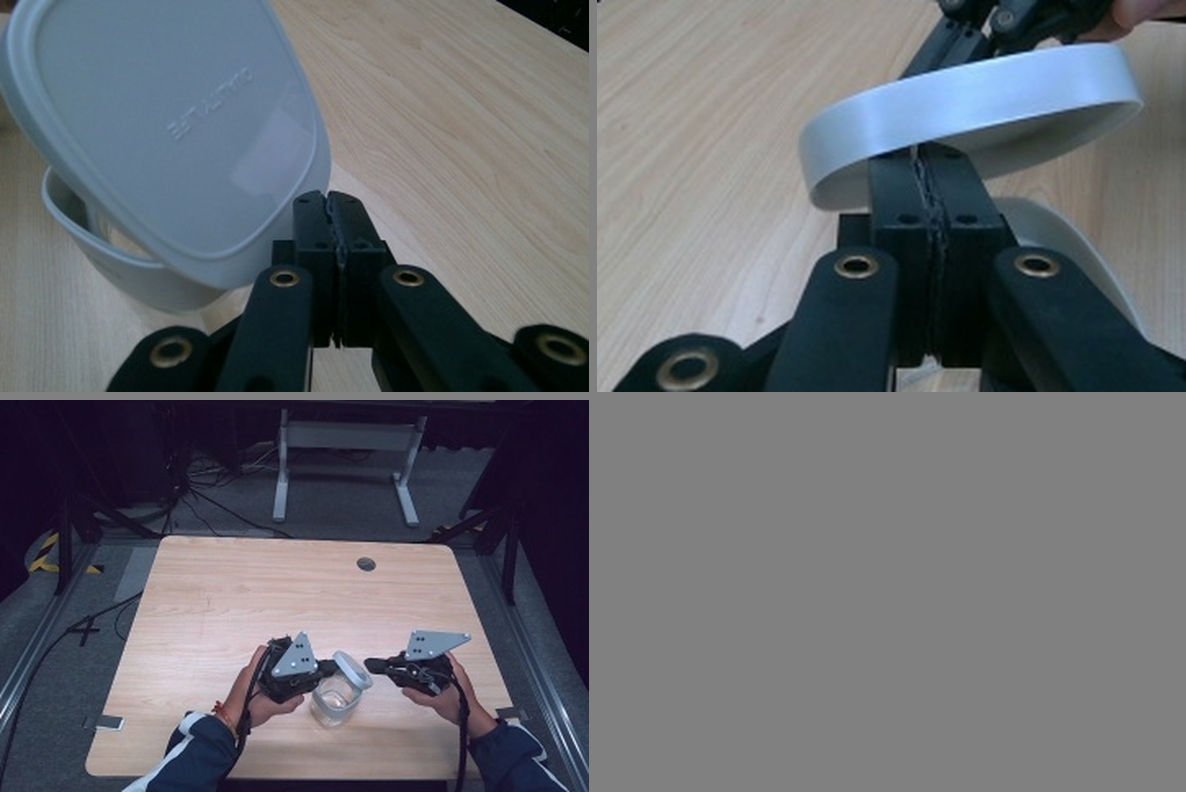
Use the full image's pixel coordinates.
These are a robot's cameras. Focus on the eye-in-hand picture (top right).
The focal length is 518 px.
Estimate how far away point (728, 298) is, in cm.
27.3
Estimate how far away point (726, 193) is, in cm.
32.8
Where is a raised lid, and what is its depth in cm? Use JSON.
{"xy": [992, 105], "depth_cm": 10.7}
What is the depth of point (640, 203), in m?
0.33
